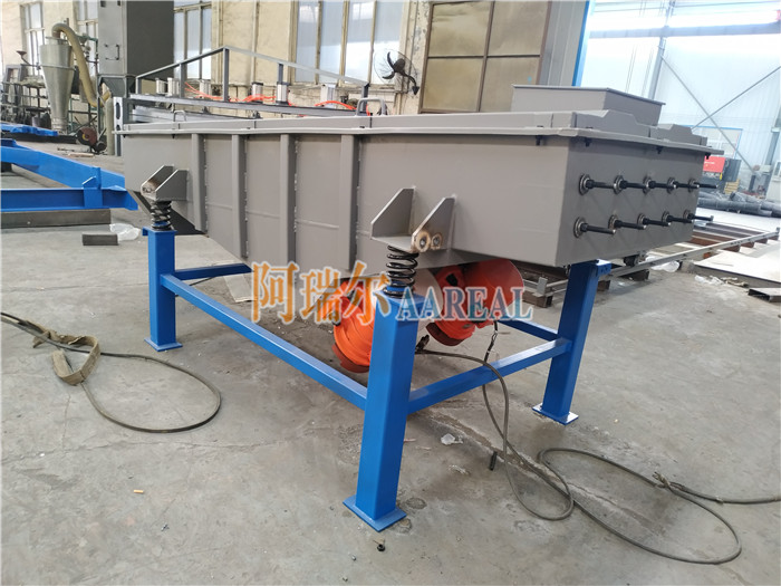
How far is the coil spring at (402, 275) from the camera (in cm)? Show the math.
Endpoints: (402, 250), (398, 298)
Real size ≈ 15.4 cm
Apparent size = √((402 − 398)² + (298 − 250)²) = 48 px
Focal length ≈ 540 px
Depth = focal length × real size ÷ apparent size = 540 × 15.4 ÷ 48 = 173.2 cm
